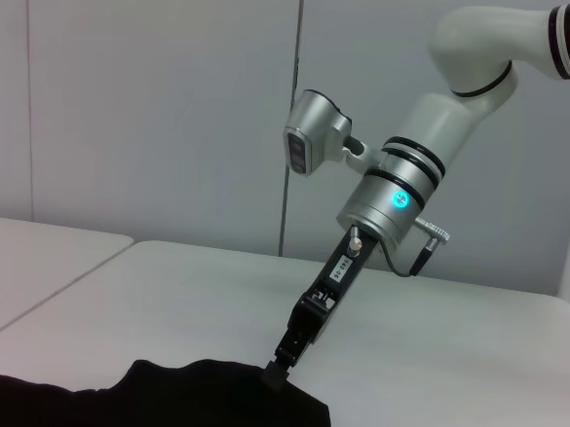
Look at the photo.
The distance from the camera to the shirt near [176, 402] is 45.3cm.
Between the point at [492, 344] and the shirt near [176, 402], the distance is 32.7cm.
The point at [75, 397] appears at a camera distance of 44.6cm.
Looking at the point at [519, 396] and the point at [492, 344], what sits nearer the lens is the point at [519, 396].
The point at [75, 397] and the point at [40, 57] sit about 53.1cm from each other.
Of the point at [137, 80] and the point at [520, 326], the camera is farther from the point at [137, 80].
The point at [40, 57] appears at a camera distance of 80.7cm.
The distance between the lens and the point at [53, 226] is 85.4cm.
